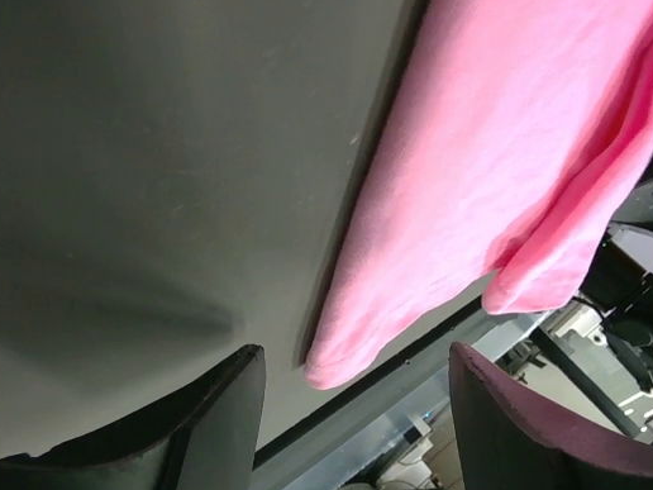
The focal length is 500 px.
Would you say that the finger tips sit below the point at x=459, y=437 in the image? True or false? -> false
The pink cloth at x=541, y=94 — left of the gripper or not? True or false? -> false
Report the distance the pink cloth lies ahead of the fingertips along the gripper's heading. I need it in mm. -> about 49 mm
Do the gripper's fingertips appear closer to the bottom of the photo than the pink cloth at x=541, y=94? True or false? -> true
